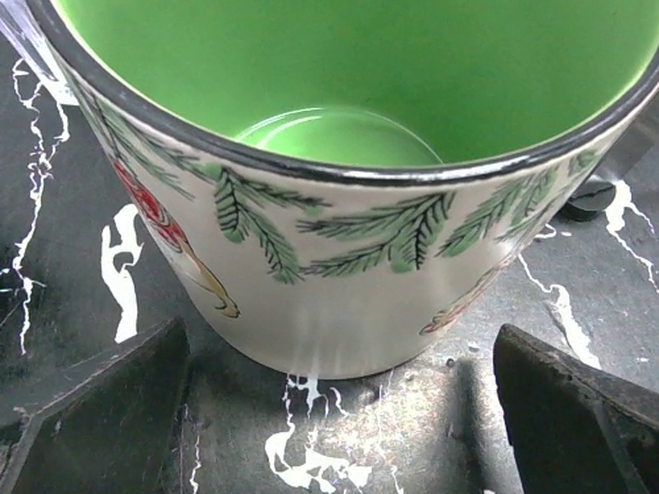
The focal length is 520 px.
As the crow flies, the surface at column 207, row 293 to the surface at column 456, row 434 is 88 millimeters.
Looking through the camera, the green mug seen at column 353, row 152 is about 172 millimeters away.
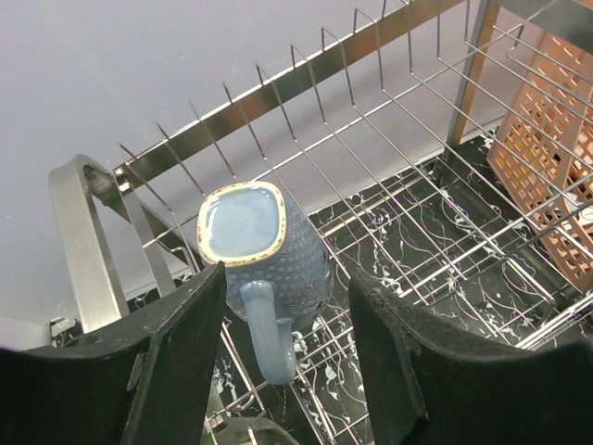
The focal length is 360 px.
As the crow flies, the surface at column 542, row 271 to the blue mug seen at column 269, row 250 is 534 millimeters.
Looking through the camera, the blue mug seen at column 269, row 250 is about 156 millimeters away.
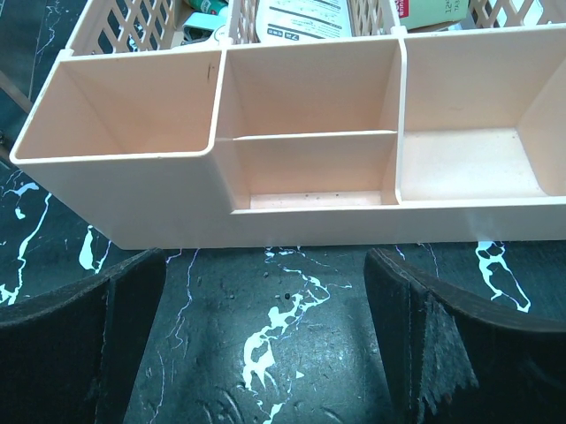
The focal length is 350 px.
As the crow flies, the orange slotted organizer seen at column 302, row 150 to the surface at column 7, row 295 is 193 millimeters.
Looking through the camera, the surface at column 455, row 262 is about 192 millimeters away.
